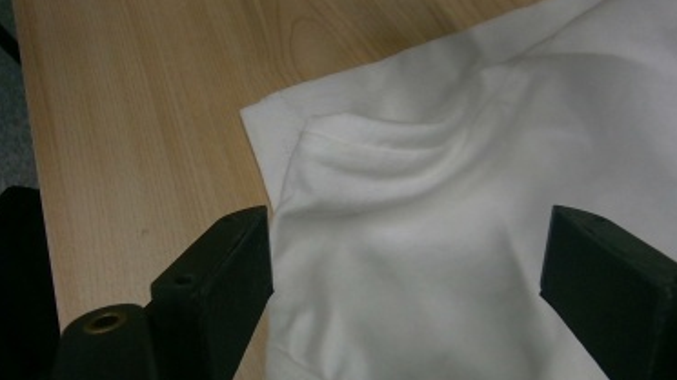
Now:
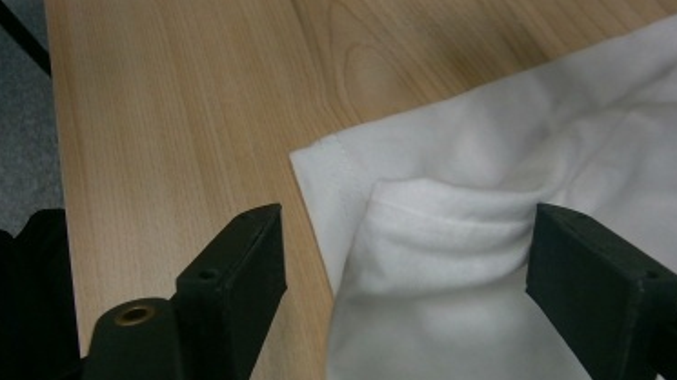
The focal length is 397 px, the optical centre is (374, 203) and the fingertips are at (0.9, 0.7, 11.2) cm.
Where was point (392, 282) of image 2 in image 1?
[318, 196]
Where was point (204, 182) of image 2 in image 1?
[165, 138]
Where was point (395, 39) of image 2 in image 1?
[335, 12]
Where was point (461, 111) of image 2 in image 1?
[388, 70]
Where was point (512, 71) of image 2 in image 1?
[427, 39]
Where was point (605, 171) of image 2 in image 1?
[498, 108]
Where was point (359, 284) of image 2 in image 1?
[293, 201]
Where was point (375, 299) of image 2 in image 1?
[306, 212]
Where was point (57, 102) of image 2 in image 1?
[25, 73]
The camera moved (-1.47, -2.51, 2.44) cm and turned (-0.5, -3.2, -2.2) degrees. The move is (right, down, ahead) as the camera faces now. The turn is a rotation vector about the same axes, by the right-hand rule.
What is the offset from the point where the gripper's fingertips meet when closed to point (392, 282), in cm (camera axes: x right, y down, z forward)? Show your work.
In image 1: (318, 196)
Lens distortion: small
Without the rotation = (318, 196) rotated by (0.5, 3.2, 2.2) degrees = (341, 191)
Disparity in y = 191 − 282 = -91 px
Pixels from centre = 191 − 203 = -12 px
Depth = (focal length × move down − pixels from centre × move ahead) ÷ disparity = (397 × (-2.51) − (-12) × 2.44) ÷ (-91) = (-996.47 − (-29.28)) ÷ (-91) = -967.19 ÷ (-91) = 10.6 cm
Right of the camera = (x − centre x) × depth ÷ focal length = (392 − 374) × 10.6 ÷ 397 = 0.5 cm
Down from the camera = (y − centre y) × depth ÷ focal length = (282 − 203) × 10.6 ÷ 397 = 2.1 cm
From the fingertips = (right, down, depth) − fingertips = (0.5, 2.1, 10.6) − (0.9, 0.7, 11.2) = (-0.4, 1.4, -0.6) cm
Would the fingertips close on that exact spot? maybe
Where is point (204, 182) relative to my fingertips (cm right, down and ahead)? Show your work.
In image 1: (165, 138)
Lens distortion: small
Without the rotation = (165, 138) rotated by (0.5, 3.2, 2.2) degrees = (195, 129)
Disparity in y = 129 − 182 = -53 px
Pixels from centre = 129 − 203 = -74 px
Depth = (focal length × move down − pixels from centre × move ahead) ÷ disparity = (397 × (-2.51) − (-74) × 2.44) ÷ (-53) = (-996.47 − (-180.56)) ÷ (-53) = -815.91 ÷ (-53) = 15.4 cm
Right of the camera = (x − centre x) × depth ÷ focal length = (204 − 374) × 15.4 ÷ 397 = -6.6 cm
Down from the camera = (y − centre y) × depth ÷ focal length = (182 − 203) × 15.4 ÷ 397 = -0.8 cm
From the fingertips = (right, down, depth) − fingertips = (-6.6, -0.8, 15.4) − (0.9, 0.7, 11.2) = (-7.5, -1.5, 4.2) cm
Would the fingertips close on that exact spot? no
